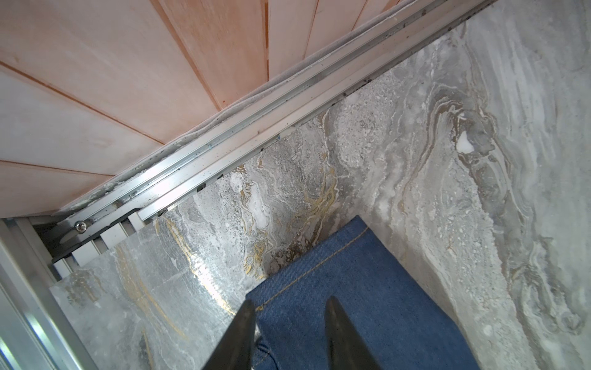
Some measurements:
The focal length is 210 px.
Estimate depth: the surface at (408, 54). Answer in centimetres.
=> 21.4
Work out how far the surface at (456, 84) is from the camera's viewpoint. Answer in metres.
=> 0.214
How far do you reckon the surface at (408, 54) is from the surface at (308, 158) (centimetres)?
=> 14.8
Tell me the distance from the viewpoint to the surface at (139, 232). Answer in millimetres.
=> 186
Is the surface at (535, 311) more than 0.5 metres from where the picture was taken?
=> No
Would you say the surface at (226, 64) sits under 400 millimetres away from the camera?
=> Yes
